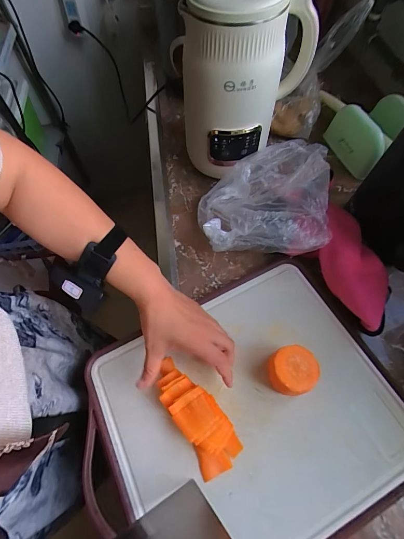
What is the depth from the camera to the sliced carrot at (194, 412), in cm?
37.6
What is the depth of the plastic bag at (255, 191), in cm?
51.0
